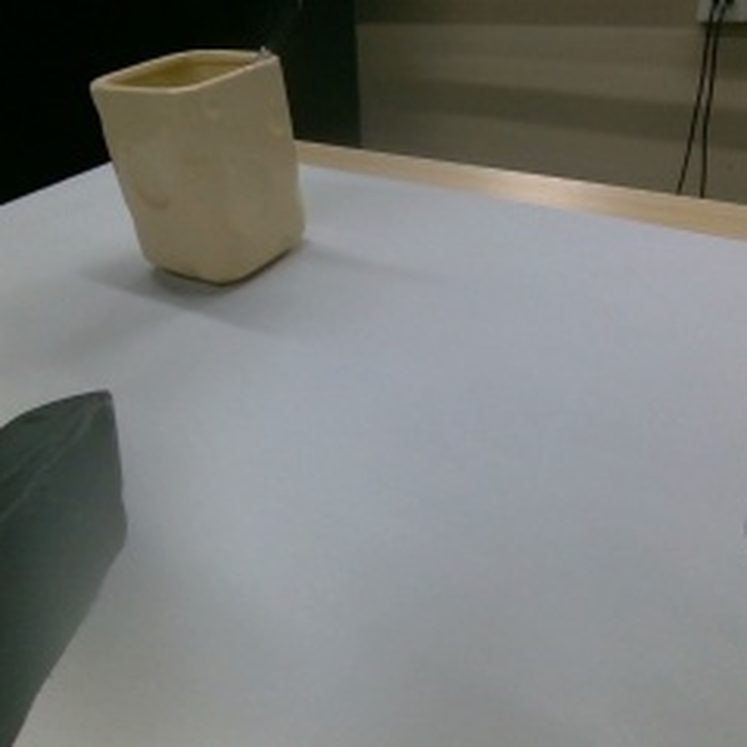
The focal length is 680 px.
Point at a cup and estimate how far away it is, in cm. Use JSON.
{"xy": [203, 166], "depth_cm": 33.8}
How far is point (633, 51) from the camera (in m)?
1.309
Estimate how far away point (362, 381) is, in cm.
29.9
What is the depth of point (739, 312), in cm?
31.3
